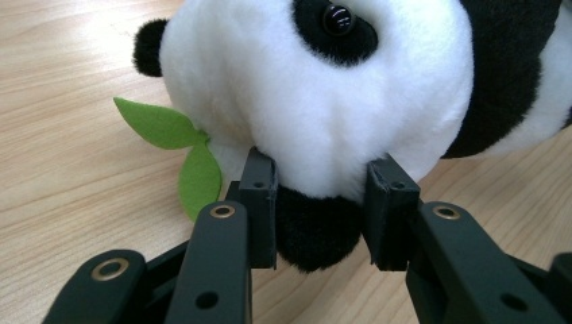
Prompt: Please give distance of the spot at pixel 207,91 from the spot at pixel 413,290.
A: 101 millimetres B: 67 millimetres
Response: A

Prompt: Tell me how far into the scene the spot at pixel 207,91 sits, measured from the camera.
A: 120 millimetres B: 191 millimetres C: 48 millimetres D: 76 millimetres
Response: A

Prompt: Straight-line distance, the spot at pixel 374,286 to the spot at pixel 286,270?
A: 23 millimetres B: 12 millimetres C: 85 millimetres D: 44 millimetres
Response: D

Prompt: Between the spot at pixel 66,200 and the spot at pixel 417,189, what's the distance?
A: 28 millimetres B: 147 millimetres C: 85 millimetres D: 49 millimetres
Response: B

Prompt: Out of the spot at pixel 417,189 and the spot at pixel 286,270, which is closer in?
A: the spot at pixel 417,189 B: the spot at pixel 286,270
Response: A

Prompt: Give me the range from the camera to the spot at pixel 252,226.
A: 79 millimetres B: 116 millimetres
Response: A

